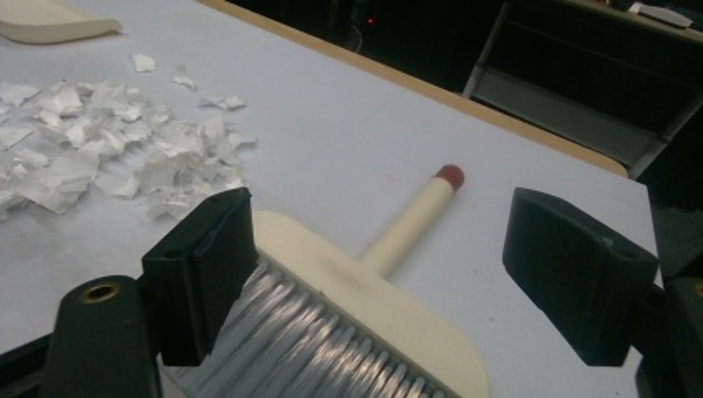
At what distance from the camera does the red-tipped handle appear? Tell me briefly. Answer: Roughly 26.2cm from the viewpoint.
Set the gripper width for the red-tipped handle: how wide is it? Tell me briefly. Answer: Just about 2.2cm.
